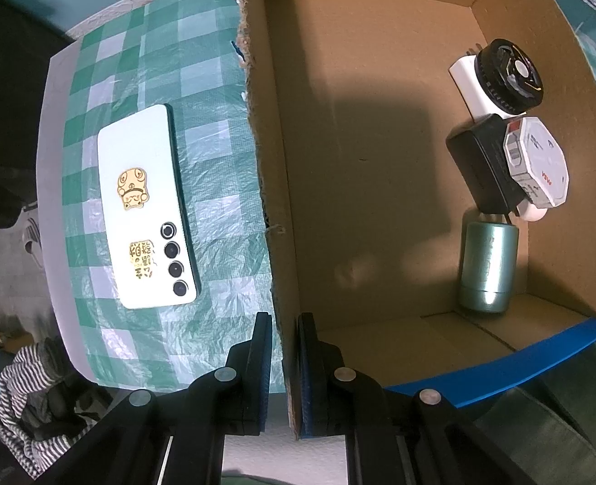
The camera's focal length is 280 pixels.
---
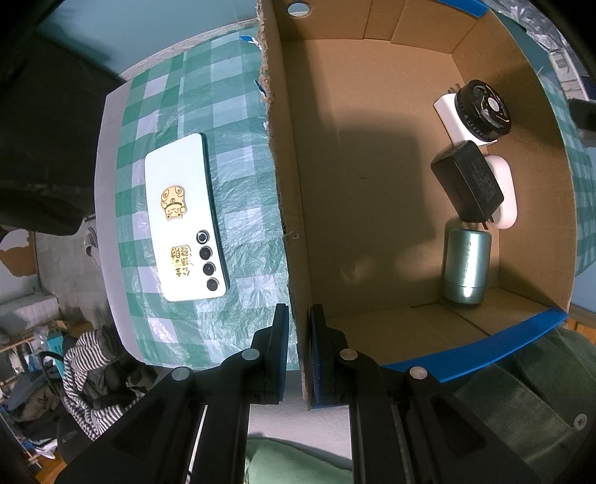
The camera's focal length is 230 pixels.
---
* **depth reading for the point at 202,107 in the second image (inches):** 7.4
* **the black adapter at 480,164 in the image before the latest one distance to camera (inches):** 6.3
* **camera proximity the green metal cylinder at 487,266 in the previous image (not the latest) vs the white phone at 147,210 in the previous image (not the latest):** green metal cylinder
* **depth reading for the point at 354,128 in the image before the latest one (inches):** 7.4
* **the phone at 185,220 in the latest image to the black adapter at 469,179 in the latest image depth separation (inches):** 2.2
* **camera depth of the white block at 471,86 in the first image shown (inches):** 6.4
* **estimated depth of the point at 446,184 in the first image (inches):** 7.5
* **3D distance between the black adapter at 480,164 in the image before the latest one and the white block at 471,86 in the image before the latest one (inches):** 2.7
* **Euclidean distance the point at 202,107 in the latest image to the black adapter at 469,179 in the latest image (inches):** 10.1
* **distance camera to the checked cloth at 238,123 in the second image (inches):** 7.4
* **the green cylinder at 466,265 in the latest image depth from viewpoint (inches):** 6.0
